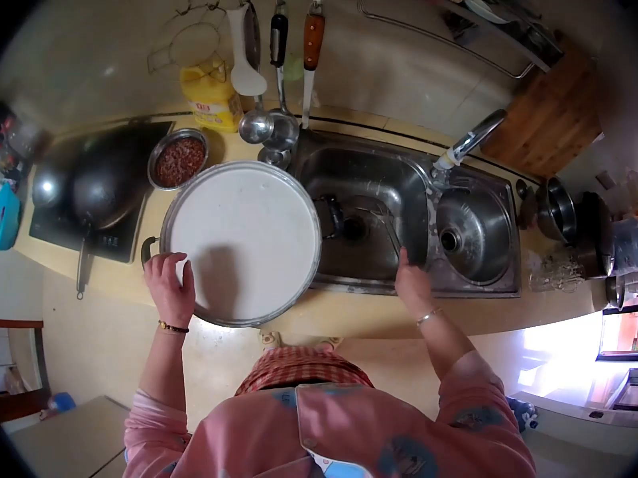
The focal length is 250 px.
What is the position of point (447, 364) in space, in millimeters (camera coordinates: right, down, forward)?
(217, 214, 339)

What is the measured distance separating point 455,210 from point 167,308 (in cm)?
92.3

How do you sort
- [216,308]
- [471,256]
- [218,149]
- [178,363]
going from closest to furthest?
[178,363], [216,308], [218,149], [471,256]

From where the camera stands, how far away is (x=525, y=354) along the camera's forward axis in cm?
193.5

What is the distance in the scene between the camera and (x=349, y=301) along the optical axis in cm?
54.6

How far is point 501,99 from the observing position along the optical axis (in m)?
0.406

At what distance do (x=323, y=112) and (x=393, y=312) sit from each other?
1.811 feet

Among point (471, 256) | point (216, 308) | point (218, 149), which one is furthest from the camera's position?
point (471, 256)

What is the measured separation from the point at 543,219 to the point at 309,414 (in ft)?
3.060

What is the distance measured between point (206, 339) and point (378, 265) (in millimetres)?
1061

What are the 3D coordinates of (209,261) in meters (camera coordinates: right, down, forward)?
(-0.226, 0.047, 0.469)

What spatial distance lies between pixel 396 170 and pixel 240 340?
3.722 ft

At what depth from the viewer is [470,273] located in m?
0.756

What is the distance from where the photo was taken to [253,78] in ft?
1.144

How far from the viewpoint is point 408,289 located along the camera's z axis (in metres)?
0.470

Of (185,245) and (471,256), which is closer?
(185,245)

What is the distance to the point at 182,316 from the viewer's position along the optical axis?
327 mm

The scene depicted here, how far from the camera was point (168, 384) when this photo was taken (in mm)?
276

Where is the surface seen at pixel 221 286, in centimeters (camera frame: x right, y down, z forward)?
(-19.5, 9.5, 45.9)

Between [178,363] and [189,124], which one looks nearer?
[178,363]

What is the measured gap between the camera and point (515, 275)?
2.044ft

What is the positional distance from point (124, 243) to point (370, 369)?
4.403 feet

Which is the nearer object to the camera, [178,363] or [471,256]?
[178,363]
